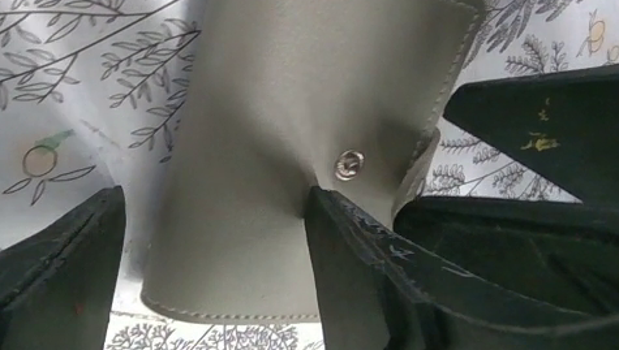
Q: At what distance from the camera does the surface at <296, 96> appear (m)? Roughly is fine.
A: 0.14 m.
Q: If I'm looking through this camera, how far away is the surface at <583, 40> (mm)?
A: 244 mm.
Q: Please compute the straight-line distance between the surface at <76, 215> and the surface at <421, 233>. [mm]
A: 79 mm.
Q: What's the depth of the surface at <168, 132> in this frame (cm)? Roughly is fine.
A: 15 cm.
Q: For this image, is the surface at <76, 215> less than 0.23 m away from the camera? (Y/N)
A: Y.
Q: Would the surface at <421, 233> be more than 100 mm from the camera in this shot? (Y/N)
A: Y.
